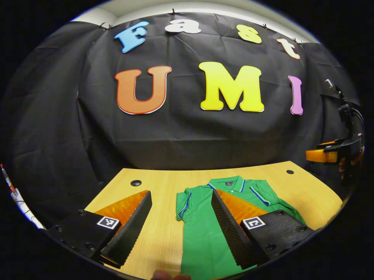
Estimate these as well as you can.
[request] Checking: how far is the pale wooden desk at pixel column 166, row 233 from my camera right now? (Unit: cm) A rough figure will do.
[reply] 23cm
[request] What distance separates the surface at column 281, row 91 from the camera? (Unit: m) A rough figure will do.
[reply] 0.51m
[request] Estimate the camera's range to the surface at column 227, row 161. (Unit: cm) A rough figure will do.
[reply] 62cm
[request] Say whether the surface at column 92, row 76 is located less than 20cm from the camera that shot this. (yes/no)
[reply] No
